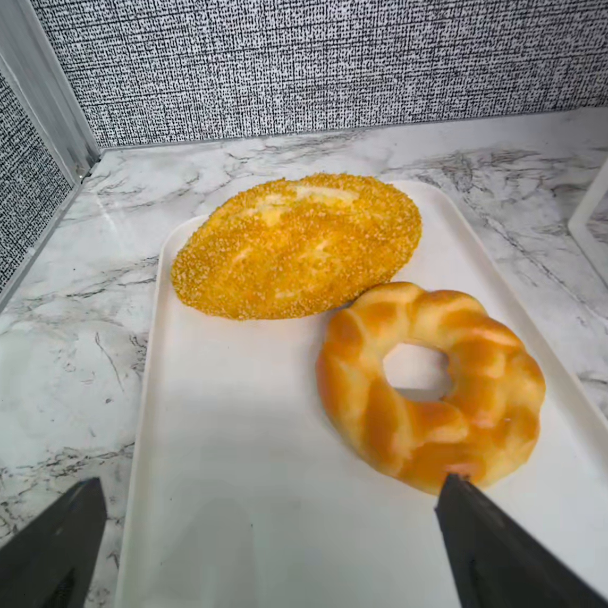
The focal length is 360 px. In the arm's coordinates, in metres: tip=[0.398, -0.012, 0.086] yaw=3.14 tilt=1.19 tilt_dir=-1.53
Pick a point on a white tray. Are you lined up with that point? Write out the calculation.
White tray: at (262, 518)
Spot straight below the gripper: (283, 544)
Offset right in the picture ≈ -0.009 m
Offset up in the picture ≈ 0.009 m
Picture right, in the arm's axes = (cos(yaw), sin(yaw)) = (cos(3.14), sin(3.14)) = (-1.000, 0.002)
Picture up, in the arm's axes = (-sin(yaw), cos(yaw)) = (-0.002, -1.000)
Move = offset right × picture right + offset up × picture up = -0.009 × (-1.000, 0.002) + 0.009 × (-0.002, -1.000) = (0.009, -0.009) m
Goal = tip + move = (0.398, -0.012) + (0.009, -0.009) = (0.407, -0.021) m
Distance to move = √(0.009² + (-0.009)²) = 0.013 m
Lined up (within 0.02 m)? 0.013 < 0.02, so yes
